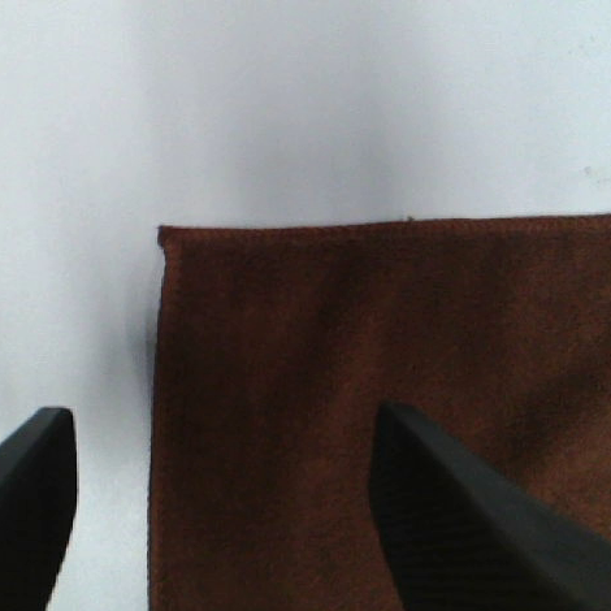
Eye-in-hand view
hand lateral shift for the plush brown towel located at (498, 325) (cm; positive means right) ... 8.1
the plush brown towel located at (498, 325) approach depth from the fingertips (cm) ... 6.8
